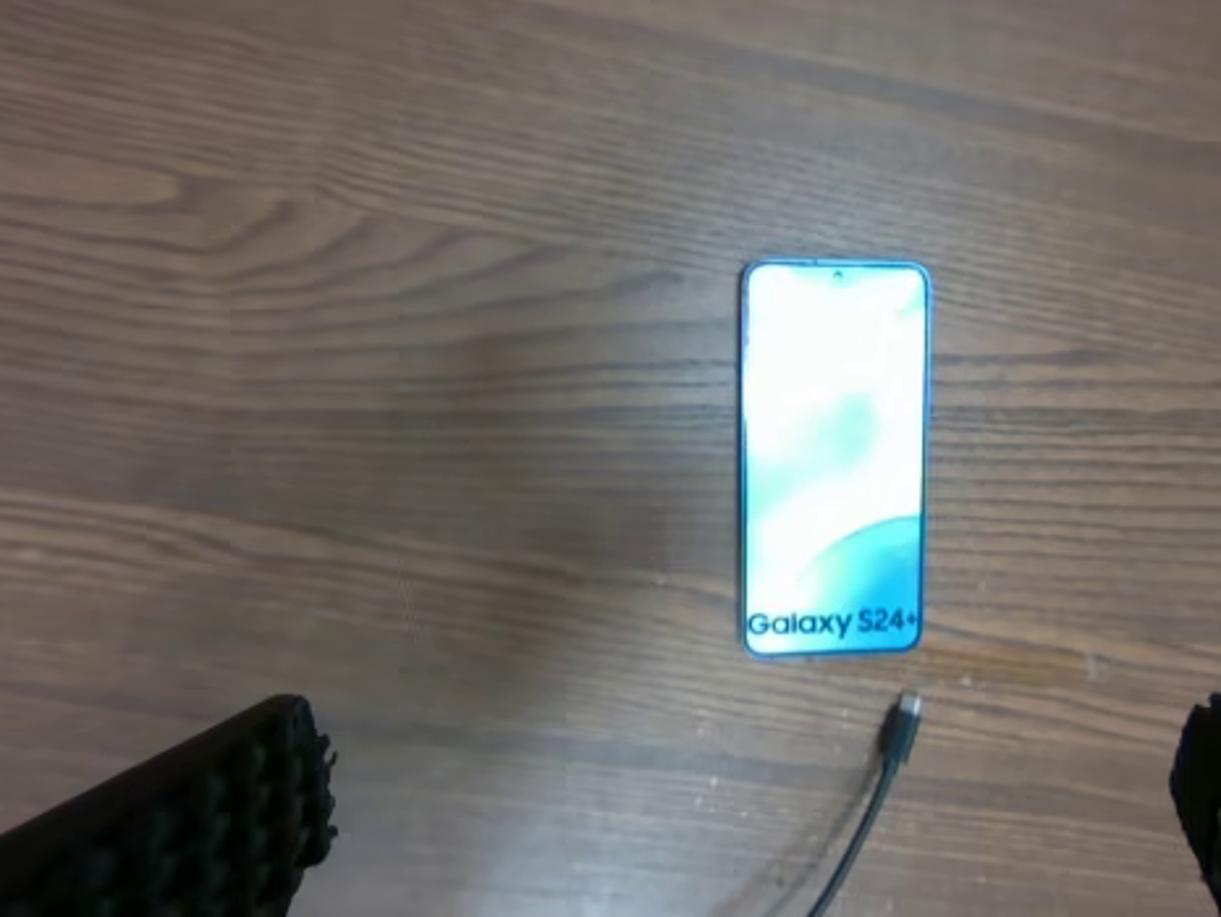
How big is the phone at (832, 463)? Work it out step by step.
Real size ≈ 15.7 cm
Edges: (828, 652), (837, 259)
Apparent size = √((837 - 828)² + (652 - 259)²) = 393 px
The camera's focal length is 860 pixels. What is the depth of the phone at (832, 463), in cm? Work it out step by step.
Distance from the camera = focal length × real size / apparent size = 860 × 15.7 / 393 = 34.4 cm
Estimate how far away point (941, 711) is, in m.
0.364
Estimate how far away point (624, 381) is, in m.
0.336
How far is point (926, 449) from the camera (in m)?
0.349
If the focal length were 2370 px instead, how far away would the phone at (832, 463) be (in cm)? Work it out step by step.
Distance from the camera = focal length × real size / apparent size = 2370 × 15.7 / 393 = 94.7 cm
